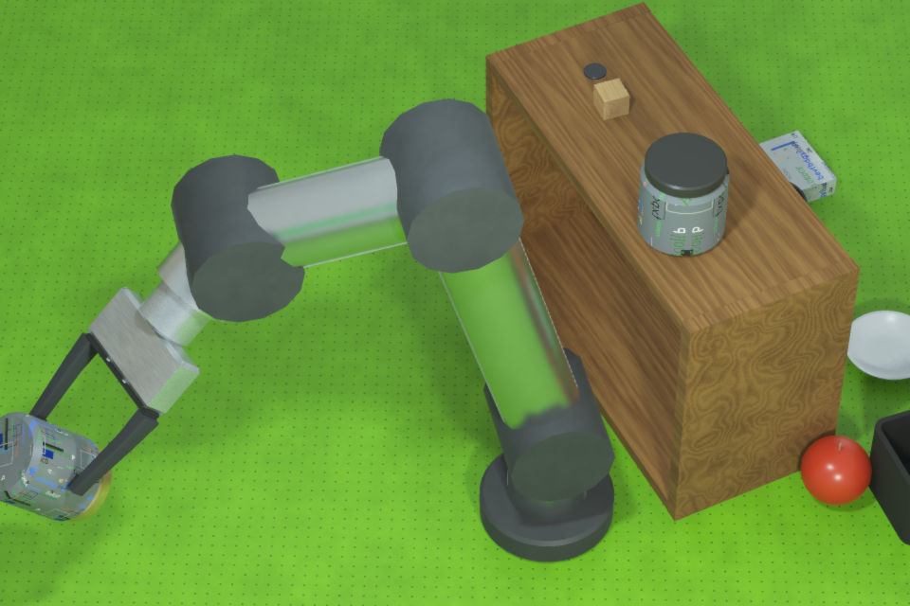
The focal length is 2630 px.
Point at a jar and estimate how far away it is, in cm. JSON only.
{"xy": [46, 469], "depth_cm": 248.2}
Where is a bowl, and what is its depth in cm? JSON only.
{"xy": [882, 345], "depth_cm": 292.9}
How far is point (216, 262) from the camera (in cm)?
242.0
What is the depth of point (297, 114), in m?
3.196
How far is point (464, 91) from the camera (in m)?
3.220
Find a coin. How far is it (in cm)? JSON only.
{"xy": [594, 71], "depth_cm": 279.9}
